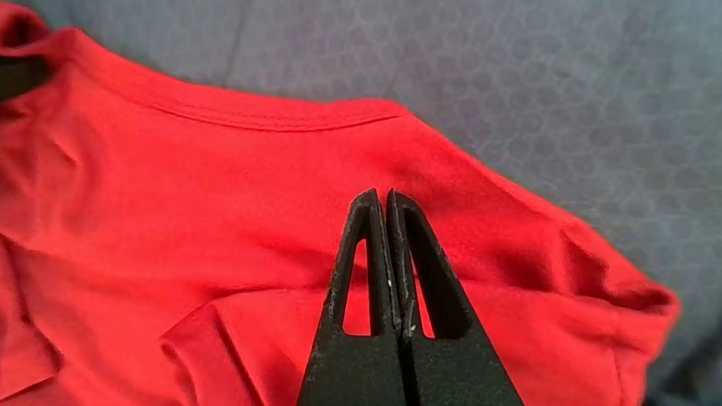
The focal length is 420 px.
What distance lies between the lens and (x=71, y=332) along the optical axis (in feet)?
0.635

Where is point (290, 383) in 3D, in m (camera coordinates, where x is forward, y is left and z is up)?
(0.142, 0.024, -0.061)

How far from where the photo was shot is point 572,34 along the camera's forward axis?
12.9 cm

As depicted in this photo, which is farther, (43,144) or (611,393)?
(43,144)

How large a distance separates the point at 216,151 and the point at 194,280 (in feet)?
0.161

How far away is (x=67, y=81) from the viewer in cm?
16.4

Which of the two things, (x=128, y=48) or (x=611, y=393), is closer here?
(x=611, y=393)

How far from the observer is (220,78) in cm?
16.2

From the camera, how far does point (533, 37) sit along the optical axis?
132 millimetres

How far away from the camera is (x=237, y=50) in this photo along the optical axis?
16.0cm

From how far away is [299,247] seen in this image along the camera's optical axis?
0.472 ft

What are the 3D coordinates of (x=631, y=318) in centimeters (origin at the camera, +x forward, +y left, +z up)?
(11.3, -7.2, -3.1)

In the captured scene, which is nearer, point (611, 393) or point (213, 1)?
point (611, 393)

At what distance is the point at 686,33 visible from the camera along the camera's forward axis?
121 mm

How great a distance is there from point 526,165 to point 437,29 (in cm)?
5.3

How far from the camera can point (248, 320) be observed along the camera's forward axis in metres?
0.145

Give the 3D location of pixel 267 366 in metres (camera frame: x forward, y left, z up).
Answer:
(0.143, 0.032, -0.056)

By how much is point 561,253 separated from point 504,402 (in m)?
0.067

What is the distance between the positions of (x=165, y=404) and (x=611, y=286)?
0.177 meters

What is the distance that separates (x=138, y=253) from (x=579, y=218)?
0.514ft

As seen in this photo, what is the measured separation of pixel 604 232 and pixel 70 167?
199 mm
